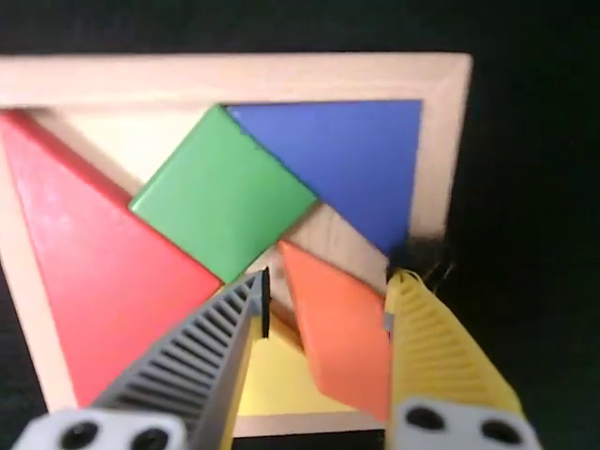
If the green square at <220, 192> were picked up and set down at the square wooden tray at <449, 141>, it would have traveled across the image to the right.
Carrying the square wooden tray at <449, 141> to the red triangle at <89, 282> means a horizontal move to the left in the frame.
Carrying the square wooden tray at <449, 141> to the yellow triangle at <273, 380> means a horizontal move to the left in the frame.
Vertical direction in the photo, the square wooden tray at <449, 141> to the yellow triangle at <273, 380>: down.
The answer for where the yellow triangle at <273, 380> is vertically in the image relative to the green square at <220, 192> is down.
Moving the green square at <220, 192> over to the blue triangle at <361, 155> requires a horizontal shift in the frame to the right.
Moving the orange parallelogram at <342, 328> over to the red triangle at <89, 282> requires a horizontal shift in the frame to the left.
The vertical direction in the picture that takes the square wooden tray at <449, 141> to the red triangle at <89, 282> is down.
